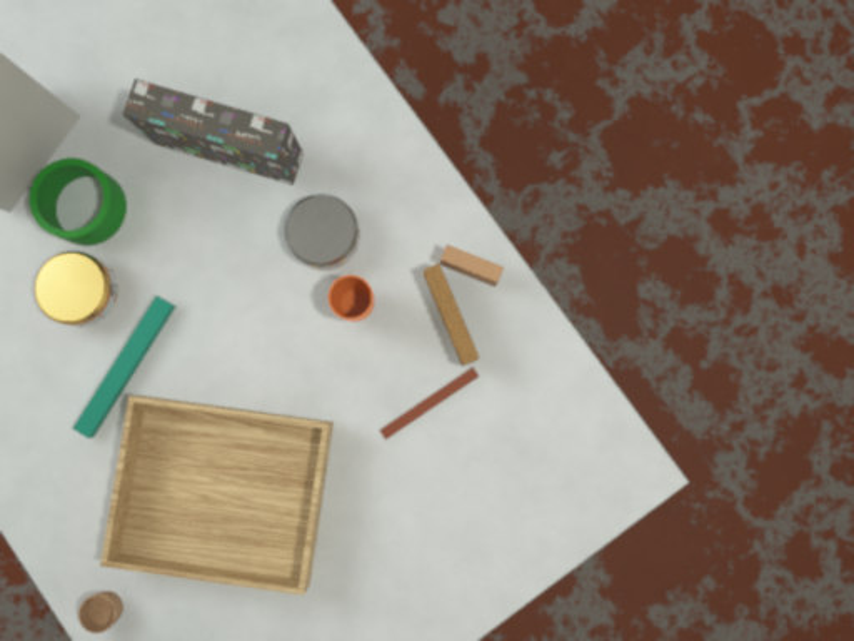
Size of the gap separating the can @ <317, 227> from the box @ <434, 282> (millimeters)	84
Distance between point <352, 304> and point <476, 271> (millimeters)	151
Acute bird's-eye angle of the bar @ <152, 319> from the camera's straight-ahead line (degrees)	34
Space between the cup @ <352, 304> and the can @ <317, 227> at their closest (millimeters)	25
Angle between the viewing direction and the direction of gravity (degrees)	5
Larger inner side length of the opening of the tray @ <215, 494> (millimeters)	211
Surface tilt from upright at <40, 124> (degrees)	0
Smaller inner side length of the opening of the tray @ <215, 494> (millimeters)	173
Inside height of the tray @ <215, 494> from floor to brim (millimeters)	39
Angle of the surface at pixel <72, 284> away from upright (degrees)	90
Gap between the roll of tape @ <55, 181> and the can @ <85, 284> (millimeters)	12
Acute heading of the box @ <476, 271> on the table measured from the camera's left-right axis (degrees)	22
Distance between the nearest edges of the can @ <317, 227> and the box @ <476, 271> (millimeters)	98
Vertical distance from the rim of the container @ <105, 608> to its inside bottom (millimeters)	21
